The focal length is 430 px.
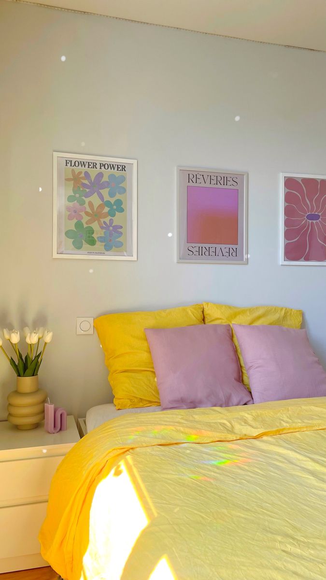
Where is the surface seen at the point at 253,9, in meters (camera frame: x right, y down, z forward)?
(0.49, -1.50, 2.32)

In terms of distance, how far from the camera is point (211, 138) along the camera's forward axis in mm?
2570

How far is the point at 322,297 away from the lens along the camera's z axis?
9.13ft

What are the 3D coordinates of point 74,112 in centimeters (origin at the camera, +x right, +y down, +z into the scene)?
(-48, -96, 234)

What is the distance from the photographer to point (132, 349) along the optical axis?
2176 mm

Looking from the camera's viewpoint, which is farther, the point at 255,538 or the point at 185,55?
the point at 185,55

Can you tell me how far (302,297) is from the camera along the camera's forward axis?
274cm

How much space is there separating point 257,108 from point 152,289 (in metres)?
1.30

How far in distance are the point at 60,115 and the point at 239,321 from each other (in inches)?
58.6

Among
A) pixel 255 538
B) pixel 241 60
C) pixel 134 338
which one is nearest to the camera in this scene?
pixel 255 538

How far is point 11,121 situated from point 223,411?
178 cm

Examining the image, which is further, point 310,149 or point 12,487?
point 310,149

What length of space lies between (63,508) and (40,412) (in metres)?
0.61

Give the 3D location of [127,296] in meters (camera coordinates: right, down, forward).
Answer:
(-0.20, 0.04, 2.42)

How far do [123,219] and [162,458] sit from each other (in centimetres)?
142

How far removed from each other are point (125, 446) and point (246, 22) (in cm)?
235

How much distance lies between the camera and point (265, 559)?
85 centimetres

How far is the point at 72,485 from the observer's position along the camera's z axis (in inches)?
57.3

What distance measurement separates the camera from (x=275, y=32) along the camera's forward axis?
254 centimetres

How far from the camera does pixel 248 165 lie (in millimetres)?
2646

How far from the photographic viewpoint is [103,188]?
2.38 metres

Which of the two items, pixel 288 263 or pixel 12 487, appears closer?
pixel 12 487

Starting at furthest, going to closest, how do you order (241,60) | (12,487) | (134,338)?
1. (241,60)
2. (134,338)
3. (12,487)
